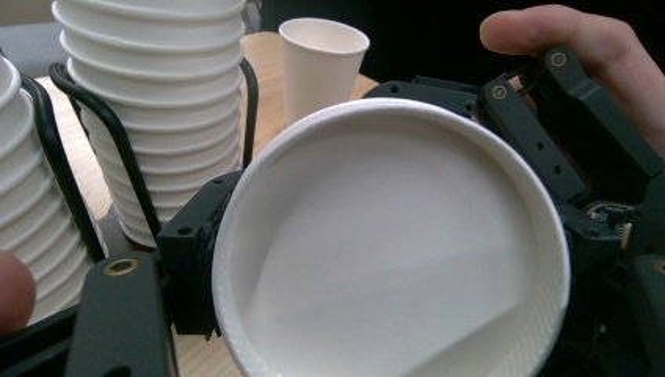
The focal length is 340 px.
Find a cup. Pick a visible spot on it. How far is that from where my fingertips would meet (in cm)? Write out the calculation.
Where the fingertips would meet: pixel (361, 211), depth: about 11.4 cm
Cup: pixel (327, 82), depth: about 32.5 cm
Forward = object depth - fingertip depth = 32.5 - 11.4 = 21.1 cm
Right of the fingertips: about -1.5 cm
Down from the fingertips: about -10.9 cm
Total distance = sqrt(forward^2 + right^2 + down^2) = sqrt(21.1^2 + (-1.5)^2 + (-10.9)^2) = 23.8 cm
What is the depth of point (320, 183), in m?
0.07
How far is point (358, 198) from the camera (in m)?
0.07
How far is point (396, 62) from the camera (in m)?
1.19
